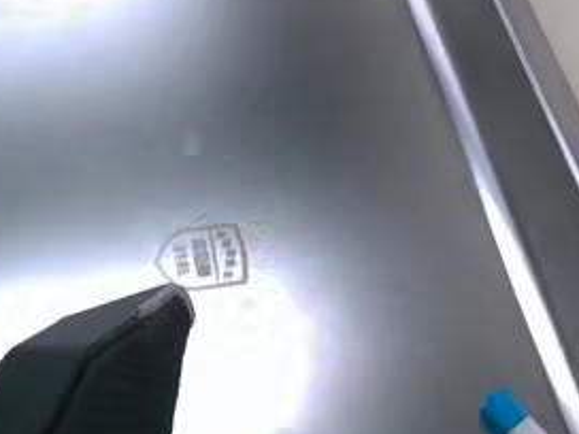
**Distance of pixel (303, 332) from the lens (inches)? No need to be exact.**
Looks like 9 in.

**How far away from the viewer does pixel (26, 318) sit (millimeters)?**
The depth is 218 mm.

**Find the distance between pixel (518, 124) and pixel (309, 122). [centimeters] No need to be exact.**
Somewhere around 6 cm.

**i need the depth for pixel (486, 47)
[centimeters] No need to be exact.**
About 26 cm.

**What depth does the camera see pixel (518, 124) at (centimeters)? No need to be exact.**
I'd estimate 24 cm.

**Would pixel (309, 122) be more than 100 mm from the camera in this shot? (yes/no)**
yes

